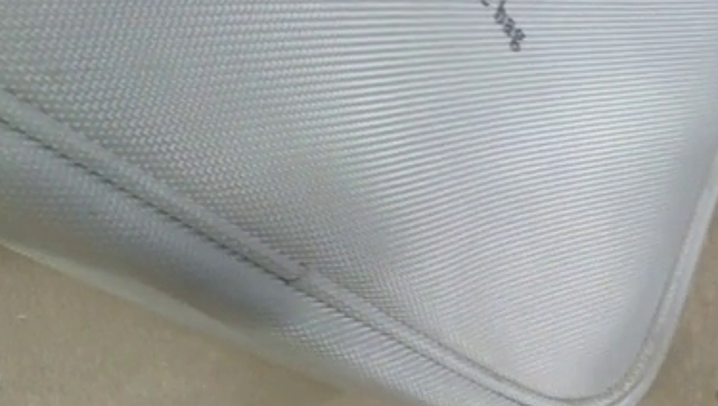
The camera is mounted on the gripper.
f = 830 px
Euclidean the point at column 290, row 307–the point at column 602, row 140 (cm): 10.9
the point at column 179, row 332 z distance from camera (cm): 25.4
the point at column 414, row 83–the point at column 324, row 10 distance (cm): 2.8
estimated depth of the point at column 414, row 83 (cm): 19.3
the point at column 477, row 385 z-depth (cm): 21.3
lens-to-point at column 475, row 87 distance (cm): 20.5
